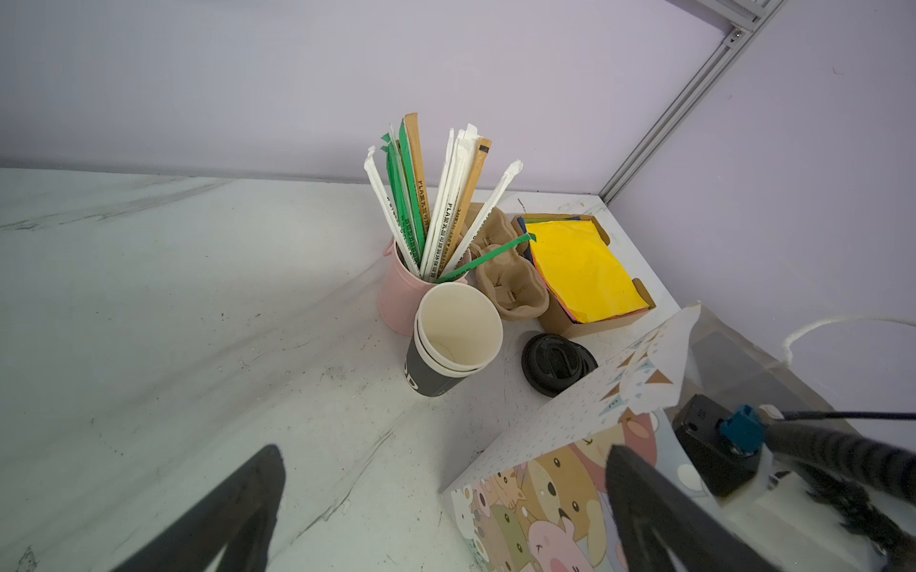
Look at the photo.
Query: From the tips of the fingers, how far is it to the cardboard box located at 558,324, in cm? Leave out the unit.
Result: 43
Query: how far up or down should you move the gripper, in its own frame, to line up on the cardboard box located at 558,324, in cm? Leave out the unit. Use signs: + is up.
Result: -19
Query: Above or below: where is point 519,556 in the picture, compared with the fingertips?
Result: below
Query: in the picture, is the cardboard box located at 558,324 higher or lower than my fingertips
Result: higher
